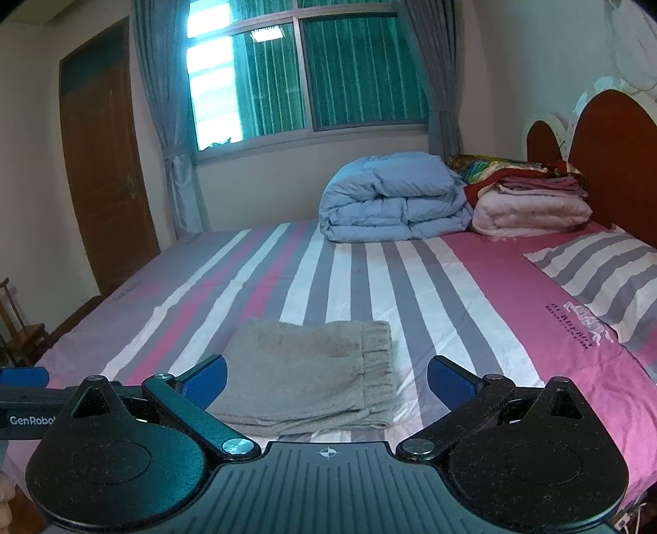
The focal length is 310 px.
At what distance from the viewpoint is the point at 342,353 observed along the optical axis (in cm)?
48.4

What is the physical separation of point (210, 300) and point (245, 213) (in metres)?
1.308

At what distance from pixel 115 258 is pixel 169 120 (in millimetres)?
1308

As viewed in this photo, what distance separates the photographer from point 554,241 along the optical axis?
0.890 meters

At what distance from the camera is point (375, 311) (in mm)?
679

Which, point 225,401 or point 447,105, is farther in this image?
point 447,105

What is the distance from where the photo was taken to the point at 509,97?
1408mm

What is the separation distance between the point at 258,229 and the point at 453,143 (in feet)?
4.396

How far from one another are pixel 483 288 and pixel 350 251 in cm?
48.4

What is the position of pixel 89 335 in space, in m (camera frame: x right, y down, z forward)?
(-0.741, 0.154, 0.730)

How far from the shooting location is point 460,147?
1764 mm

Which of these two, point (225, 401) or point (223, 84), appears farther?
point (223, 84)

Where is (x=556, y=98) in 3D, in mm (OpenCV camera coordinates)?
(1120, -920, 974)

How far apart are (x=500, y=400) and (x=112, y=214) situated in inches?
108.16

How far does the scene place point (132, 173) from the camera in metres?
1.880

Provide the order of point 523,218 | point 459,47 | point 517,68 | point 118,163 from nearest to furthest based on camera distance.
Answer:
point 523,218, point 517,68, point 459,47, point 118,163

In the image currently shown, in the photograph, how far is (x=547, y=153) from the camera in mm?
1143

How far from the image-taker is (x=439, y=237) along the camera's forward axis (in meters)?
1.065

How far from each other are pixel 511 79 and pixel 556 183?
98.7 cm

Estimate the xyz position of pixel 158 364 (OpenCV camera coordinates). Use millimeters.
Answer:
(-376, 174, 590)

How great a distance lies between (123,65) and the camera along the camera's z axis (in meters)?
1.487

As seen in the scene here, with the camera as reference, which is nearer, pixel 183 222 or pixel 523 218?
pixel 523 218

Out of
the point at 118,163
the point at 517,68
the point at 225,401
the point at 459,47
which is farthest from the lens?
the point at 118,163
